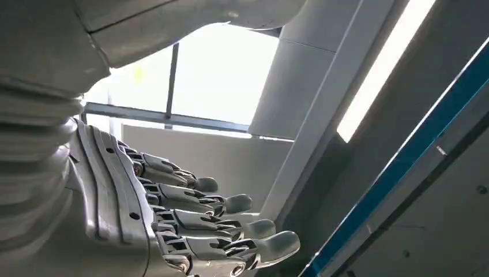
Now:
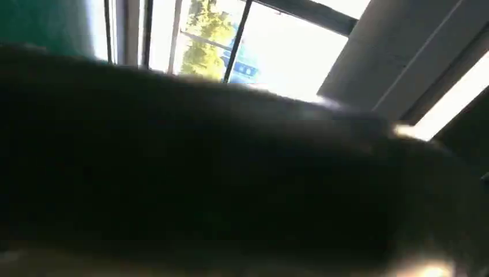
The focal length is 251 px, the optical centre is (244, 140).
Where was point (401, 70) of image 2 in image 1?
[330, 61]
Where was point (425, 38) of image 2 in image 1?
[343, 31]
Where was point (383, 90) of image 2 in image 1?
[319, 82]
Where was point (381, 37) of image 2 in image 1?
[307, 34]
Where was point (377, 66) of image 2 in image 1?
[309, 61]
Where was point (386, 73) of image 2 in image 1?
[318, 66]
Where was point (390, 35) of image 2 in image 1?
[314, 32]
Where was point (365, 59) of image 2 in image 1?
[297, 56]
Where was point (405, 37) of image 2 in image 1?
[326, 32]
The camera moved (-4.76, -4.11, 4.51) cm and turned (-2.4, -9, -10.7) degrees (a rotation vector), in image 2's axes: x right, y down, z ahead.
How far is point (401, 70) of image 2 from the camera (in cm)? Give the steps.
Same point in image 1: (330, 61)
Lens distortion: small
With the camera's turn undone = (330, 61) rotated by (2.4, 9, 10.7) degrees = (394, 66)
Shift in x = 394 - 401 = -7 px, too small to triangulate
Estimated depth: about 223.0 cm
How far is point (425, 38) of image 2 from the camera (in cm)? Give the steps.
Same point in image 1: (343, 31)
Lens distortion: small
With the camera's turn undone = (343, 31) rotated by (2.4, 9, 10.7) degrees = (417, 35)
Shift in x = 417 - 425 = -8 px, too small to triangulate
Estimated depth: about 206.6 cm
